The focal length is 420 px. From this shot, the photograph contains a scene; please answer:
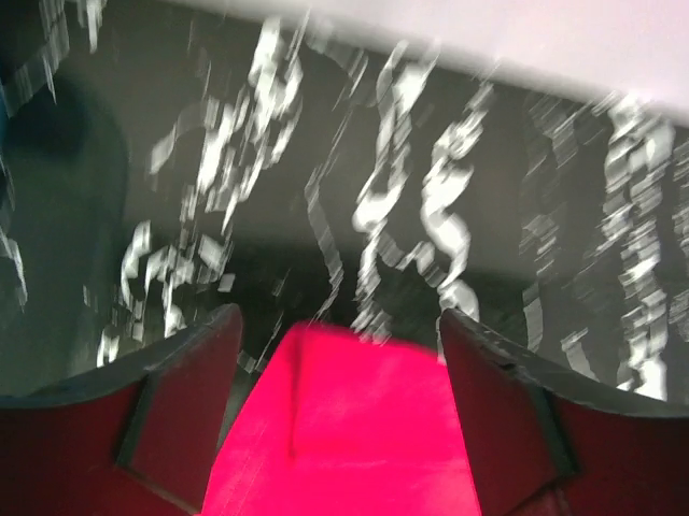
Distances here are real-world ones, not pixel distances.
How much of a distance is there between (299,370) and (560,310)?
0.16 m

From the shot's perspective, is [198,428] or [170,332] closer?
[198,428]

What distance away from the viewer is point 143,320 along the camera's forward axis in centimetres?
19.6

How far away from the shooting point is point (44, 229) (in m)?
0.19

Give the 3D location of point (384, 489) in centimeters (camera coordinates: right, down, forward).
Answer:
(2.0, 11.7, 21.4)

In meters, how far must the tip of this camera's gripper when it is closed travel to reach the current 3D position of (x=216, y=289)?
0.08

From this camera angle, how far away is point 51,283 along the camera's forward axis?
0.19 meters

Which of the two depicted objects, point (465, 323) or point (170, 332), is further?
point (170, 332)

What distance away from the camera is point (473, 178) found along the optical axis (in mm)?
240

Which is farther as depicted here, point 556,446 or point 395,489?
point 395,489

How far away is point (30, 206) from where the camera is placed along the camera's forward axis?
0.618 ft

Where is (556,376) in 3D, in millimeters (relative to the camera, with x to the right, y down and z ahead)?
(42, 23, 84)

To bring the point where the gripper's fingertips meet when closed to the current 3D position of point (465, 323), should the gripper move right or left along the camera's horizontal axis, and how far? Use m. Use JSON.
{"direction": "right", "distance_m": 0.037}

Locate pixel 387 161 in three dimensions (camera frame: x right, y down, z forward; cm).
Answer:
(2.2, -5.5, 22.9)

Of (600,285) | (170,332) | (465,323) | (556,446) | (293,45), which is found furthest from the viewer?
(600,285)

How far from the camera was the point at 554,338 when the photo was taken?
9.65 inches

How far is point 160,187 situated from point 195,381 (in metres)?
0.13

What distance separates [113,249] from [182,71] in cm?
9.4

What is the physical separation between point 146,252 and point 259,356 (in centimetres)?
7.4

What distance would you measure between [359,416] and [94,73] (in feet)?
0.69

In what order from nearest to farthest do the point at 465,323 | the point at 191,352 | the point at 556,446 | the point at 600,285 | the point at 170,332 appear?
the point at 556,446, the point at 191,352, the point at 465,323, the point at 170,332, the point at 600,285

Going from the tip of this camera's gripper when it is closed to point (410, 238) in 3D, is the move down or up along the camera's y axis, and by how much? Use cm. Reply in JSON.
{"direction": "up", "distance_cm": 3.2}

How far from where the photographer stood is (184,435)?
0.09 meters

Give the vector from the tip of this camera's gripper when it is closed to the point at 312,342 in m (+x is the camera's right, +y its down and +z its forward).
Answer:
(-0.015, 0.021, 0.062)

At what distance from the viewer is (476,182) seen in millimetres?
240

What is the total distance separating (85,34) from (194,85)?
5.4 centimetres

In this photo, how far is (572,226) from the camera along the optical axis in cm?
25.3
